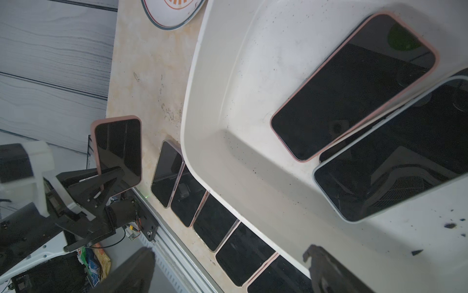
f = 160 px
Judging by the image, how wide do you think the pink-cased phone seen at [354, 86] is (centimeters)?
7.6 cm
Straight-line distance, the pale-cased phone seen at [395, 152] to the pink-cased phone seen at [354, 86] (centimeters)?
7.4 cm
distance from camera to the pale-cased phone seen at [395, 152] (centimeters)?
16.4 cm
